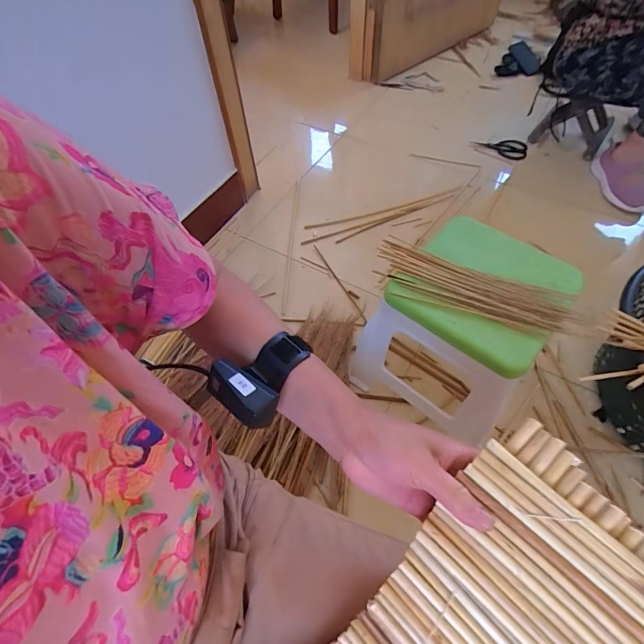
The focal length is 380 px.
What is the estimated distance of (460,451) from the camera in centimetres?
30.1

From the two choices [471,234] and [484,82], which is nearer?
[471,234]

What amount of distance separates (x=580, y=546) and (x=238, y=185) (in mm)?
1209

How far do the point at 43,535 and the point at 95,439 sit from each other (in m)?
0.05

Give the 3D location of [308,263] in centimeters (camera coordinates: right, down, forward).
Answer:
(-4.2, -17.2, 112.0)

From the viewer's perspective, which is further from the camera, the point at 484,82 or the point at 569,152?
the point at 484,82

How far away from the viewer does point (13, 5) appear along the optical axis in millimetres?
860

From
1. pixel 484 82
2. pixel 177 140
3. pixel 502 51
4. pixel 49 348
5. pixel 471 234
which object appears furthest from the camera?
pixel 502 51

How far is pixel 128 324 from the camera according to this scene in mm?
248

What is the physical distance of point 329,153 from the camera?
5.177 ft

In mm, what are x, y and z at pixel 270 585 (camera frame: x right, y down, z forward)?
(-48, 249, 360)

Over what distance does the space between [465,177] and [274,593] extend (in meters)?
1.34

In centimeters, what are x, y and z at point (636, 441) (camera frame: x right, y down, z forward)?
(61.9, 23.5, 76.3)

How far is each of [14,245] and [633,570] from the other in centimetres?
37.6

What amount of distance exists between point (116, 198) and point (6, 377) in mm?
100

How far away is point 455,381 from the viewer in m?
0.88

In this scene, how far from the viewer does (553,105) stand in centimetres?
154.5

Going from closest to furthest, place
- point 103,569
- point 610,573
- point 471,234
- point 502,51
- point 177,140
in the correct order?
point 103,569, point 610,573, point 471,234, point 177,140, point 502,51

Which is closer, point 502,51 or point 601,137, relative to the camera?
point 601,137

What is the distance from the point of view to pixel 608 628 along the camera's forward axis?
9.42 inches

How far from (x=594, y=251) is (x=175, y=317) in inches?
59.76

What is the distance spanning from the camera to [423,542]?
0.28 meters

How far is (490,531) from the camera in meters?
0.27
